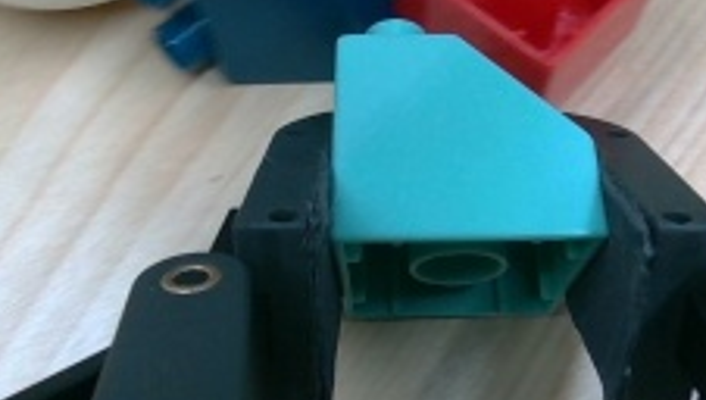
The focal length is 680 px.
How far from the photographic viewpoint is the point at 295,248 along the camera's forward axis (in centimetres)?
7.0

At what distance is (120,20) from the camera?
13.5cm

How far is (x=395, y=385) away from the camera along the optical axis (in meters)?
0.101

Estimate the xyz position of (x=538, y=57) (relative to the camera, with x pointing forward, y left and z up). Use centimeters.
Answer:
(9.2, -2.6, 2.0)

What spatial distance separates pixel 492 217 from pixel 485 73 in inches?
0.74

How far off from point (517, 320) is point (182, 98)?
0.232 feet

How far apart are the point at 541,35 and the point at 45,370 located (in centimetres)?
9.1

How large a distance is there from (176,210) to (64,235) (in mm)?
18

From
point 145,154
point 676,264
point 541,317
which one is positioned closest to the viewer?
point 676,264

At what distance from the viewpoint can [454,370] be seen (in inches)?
4.00

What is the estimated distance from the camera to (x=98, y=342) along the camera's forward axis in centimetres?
10.7

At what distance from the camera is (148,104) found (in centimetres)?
12.6

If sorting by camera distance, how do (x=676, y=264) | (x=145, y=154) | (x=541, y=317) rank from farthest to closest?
(x=145, y=154) > (x=541, y=317) > (x=676, y=264)

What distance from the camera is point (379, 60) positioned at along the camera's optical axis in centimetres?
8.3

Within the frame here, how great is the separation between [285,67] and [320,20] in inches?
0.55

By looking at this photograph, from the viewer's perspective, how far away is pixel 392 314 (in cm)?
9.9

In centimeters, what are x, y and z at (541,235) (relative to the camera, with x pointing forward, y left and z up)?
(7.5, -2.1, -0.4)

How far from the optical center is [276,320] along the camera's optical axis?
0.074m

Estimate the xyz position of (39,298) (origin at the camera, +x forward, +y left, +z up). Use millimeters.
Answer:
(111, 49, -16)

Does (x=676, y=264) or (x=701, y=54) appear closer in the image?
(x=676, y=264)

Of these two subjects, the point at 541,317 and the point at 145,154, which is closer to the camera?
the point at 541,317

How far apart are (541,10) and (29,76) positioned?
0.093 metres
